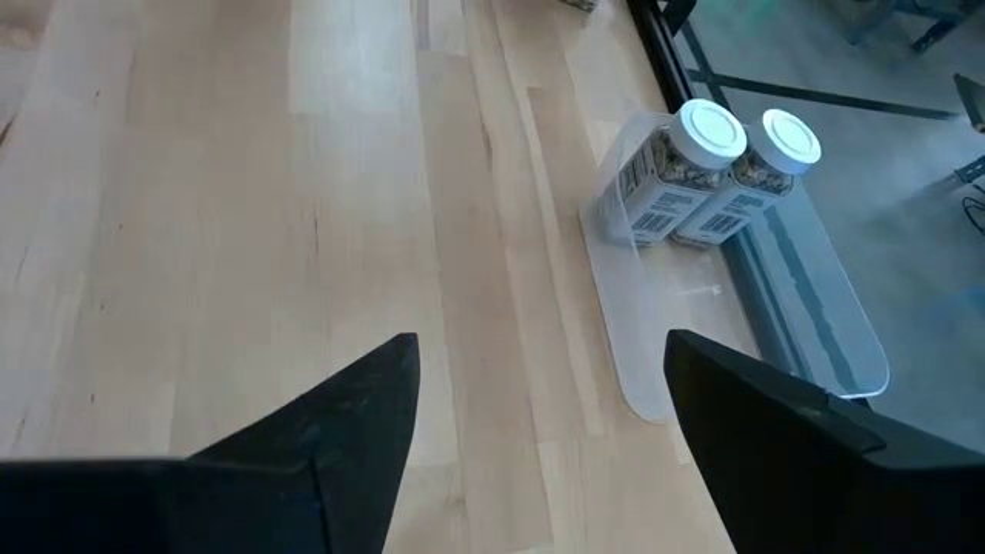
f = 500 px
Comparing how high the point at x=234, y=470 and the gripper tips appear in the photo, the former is lower.
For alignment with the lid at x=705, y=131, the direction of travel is right.
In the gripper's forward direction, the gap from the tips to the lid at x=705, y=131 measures 0.20 m.
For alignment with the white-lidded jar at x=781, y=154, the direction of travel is right.
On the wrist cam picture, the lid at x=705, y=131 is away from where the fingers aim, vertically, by 0.03 m up.
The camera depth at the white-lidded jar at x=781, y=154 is 0.31 m.
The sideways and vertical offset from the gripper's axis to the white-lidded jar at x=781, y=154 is 0.17 m right and 0.02 m up.
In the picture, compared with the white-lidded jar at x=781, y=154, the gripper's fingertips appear lower.
